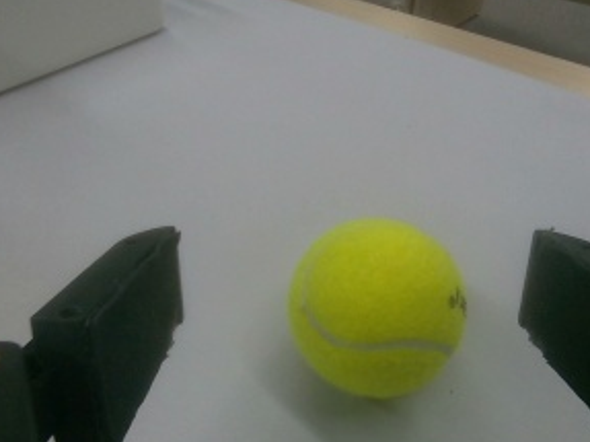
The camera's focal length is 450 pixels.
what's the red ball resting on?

the ball is actually yellow, and it's resting on a pale, whitish-grey surface.

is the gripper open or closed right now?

open, with the fingers apart

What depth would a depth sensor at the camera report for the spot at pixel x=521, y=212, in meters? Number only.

0.253

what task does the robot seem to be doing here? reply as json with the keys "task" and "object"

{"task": "seems to be lining up to grasp", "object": "tennis ball"}

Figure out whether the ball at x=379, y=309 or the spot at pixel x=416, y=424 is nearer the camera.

ball at x=379, y=309

